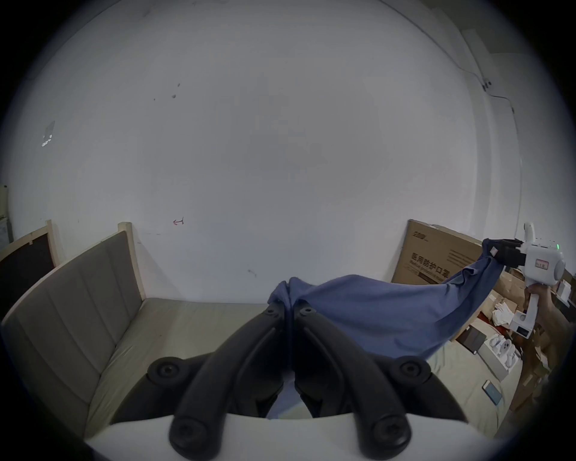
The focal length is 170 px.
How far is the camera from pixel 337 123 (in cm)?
64.5

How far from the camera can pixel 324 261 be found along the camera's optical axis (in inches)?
32.18

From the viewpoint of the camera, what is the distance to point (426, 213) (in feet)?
3.012

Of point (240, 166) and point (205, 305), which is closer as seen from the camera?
point (240, 166)

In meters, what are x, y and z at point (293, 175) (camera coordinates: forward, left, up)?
(0.673, -0.021, 0.228)

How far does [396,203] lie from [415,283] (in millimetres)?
499

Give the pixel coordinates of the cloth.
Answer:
(288, 307)

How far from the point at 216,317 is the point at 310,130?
2.922 feet

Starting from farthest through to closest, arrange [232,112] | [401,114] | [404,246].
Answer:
1. [404,246]
2. [401,114]
3. [232,112]

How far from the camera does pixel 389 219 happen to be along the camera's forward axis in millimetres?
849

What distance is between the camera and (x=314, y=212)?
0.737m

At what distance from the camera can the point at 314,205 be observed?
28.64 inches

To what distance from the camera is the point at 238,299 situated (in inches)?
30.31

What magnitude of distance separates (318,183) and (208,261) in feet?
1.929

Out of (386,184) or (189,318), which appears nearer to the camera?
(189,318)

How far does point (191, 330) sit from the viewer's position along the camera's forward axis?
530 millimetres

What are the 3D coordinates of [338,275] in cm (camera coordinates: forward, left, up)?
(86.1, -26.7, -23.2)

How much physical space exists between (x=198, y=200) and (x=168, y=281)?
1.397 feet
